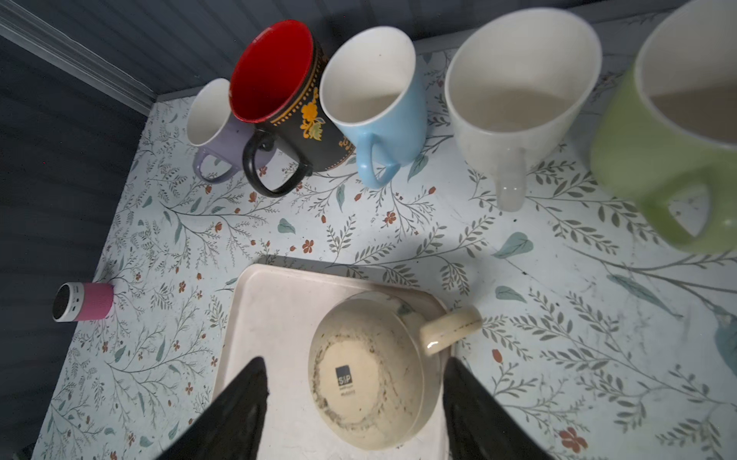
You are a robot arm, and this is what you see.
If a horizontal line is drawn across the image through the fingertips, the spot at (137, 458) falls below it.
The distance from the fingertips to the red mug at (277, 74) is 296 millimeters.
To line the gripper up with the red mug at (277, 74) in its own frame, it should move 91 millimeters left and 100 millimeters up.
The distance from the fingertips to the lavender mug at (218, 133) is 304 millimeters.
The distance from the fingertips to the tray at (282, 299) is 235 millimeters.
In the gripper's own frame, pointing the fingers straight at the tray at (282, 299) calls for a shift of 92 millimeters left and 125 millimeters down.
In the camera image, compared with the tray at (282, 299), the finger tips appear lower.
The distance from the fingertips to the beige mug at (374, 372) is 72 millimeters.
